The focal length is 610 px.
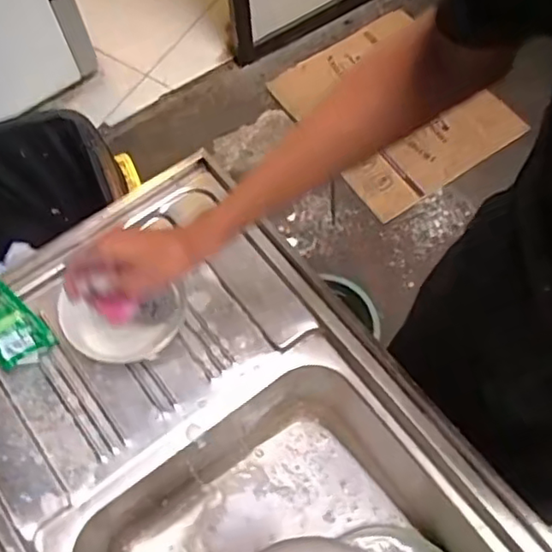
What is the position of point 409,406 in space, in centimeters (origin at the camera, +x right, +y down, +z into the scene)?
(15.1, 14.7, 67.8)

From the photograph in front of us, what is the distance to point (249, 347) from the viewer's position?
28.50 inches

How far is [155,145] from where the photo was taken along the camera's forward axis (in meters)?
1.733

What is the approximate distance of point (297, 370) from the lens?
0.717m

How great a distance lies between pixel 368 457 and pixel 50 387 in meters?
0.425

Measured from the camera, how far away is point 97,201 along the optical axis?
1.255 meters

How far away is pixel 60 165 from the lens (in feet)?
3.838

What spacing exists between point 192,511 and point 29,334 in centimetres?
31.6

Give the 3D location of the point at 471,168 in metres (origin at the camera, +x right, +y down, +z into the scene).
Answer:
(0.514, -0.281, 1.643)

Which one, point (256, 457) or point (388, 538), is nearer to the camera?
point (388, 538)

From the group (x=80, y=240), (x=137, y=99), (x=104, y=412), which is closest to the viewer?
(x=104, y=412)

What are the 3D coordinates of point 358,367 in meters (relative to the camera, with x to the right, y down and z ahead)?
(0.095, 0.107, 0.699)

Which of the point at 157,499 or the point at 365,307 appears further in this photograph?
the point at 365,307

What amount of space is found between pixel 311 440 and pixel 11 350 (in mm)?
408

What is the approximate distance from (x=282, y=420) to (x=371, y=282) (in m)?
0.772

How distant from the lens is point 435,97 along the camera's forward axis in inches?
18.53

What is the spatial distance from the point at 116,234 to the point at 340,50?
57.12 inches

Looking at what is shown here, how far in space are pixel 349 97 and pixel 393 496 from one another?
547 millimetres

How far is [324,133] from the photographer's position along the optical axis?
49.4 centimetres

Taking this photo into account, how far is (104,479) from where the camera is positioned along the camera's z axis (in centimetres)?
65.3

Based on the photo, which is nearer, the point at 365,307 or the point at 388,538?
the point at 388,538

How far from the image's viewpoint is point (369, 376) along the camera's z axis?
0.694 m

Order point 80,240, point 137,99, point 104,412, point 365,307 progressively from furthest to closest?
point 137,99
point 365,307
point 80,240
point 104,412
